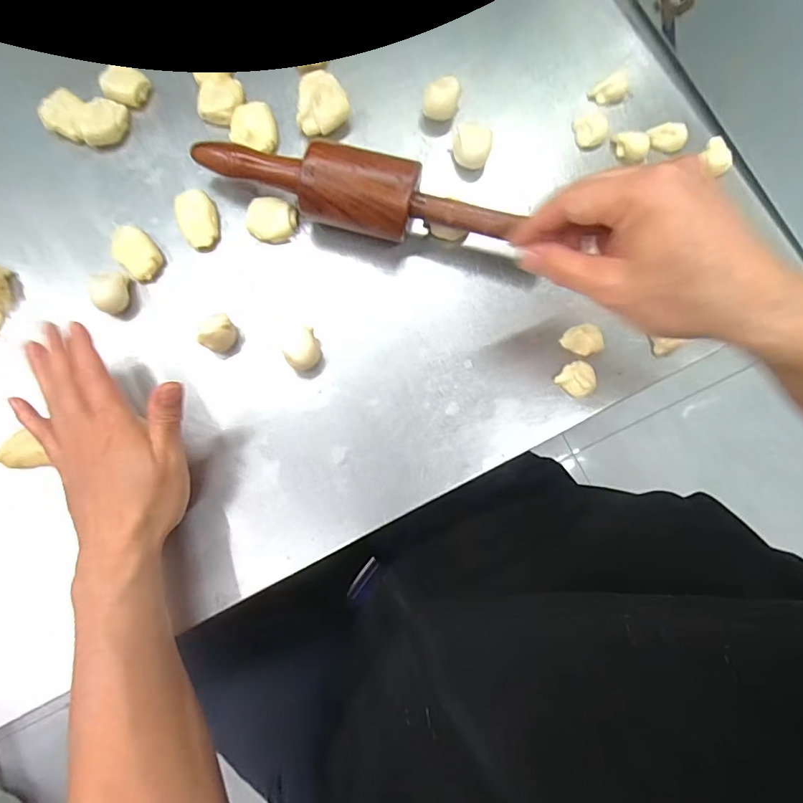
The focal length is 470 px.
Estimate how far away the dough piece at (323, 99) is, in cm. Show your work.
Endpoints: (323, 69), (323, 137)
Physical size ≈ 6.0 cm
Apparent size = 137 - 69 = 68 px
Depth = focal length * physical size / apparent size = 470 * 6.0 / 68 = 41.5 cm
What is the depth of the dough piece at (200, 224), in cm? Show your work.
Endpoints: (188, 189), (209, 251)
Physical size ≈ 5.8 cm
Apparent size = sqrt((209 - 188)^2 + (251 - 189)^2) = 65 px
Depth = focal length * physical size / apparent size = 470 * 5.8 / 65 = 41.9 cm
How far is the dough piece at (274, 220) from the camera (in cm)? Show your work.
Endpoints: (244, 220), (298, 220)
Physical size ≈ 4.8 cm
Apparent size = 298 - 244 = 54 px
Depth = focal length * physical size / apparent size = 470 * 4.8 / 54 = 41.8 cm
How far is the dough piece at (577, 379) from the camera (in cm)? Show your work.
Endpoints: (564, 366), (592, 392)
Physical size ≈ 3.1 cm
Apparent size = sqrt((592 - 564)^2 + (392 - 366)^2) = 38 px
Depth = focal length * physical size / apparent size = 470 * 3.1 / 38 = 38.3 cm
